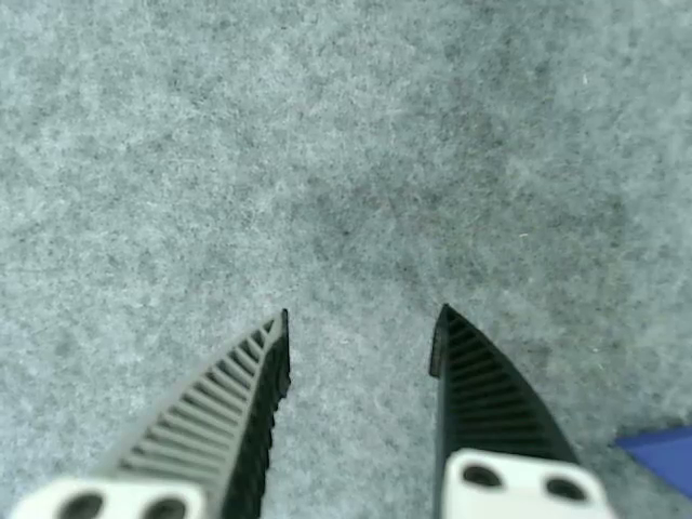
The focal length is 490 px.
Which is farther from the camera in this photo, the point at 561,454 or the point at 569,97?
the point at 569,97

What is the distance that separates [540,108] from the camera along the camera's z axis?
0.158m

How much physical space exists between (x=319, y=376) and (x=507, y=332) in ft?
0.220

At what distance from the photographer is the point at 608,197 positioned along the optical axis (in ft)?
0.522

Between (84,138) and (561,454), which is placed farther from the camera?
(84,138)

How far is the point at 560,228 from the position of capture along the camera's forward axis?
16.1cm

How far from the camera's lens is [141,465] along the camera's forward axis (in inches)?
3.09

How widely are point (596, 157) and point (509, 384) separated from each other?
0.098m

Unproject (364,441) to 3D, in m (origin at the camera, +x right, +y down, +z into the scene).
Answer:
(0.011, 0.067, 0.178)

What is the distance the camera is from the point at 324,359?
6.87 inches

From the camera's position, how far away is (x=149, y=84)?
170 mm

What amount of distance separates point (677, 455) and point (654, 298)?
49mm

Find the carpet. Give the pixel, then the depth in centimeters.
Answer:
(323,141), 16.6 centimeters

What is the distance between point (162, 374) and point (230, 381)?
9.5cm

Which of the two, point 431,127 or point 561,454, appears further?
point 431,127

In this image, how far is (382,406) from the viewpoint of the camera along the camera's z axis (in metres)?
0.176

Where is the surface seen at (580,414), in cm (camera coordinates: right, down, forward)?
(8.4, 5.5, 17.0)

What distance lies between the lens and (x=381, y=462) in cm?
17.9
